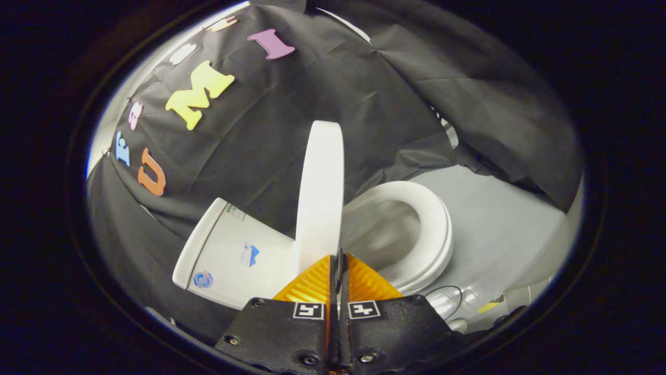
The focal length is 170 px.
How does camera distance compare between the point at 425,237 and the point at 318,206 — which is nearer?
the point at 318,206

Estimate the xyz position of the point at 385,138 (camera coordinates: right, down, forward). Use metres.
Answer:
(0.287, -0.348, 0.931)

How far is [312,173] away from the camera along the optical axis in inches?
5.66

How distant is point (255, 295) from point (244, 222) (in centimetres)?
27.0

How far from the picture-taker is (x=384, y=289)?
83 mm

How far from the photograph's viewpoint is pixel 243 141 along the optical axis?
0.764m

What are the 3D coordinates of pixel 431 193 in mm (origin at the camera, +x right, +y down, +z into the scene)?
(218, 10, 346)

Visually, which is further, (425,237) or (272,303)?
(425,237)

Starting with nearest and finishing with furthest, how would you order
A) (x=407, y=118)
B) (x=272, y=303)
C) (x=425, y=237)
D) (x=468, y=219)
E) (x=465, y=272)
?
(x=272, y=303) → (x=425, y=237) → (x=465, y=272) → (x=468, y=219) → (x=407, y=118)

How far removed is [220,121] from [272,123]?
0.300 metres

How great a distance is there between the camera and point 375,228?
0.447m

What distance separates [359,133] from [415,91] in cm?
45.9

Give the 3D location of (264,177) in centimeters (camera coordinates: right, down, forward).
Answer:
(-44.1, -8.1, 93.4)

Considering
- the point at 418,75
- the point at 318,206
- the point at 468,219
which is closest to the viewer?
the point at 318,206

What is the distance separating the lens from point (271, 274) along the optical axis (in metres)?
0.382

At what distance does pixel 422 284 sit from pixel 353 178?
87.6 centimetres

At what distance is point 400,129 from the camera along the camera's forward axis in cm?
88.4

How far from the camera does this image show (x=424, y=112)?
0.795 m

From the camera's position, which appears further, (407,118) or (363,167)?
(363,167)

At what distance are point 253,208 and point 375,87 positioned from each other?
1134 millimetres

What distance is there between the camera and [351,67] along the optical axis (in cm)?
64.2

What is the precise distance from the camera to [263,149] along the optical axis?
83.5cm

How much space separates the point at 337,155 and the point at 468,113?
605 millimetres
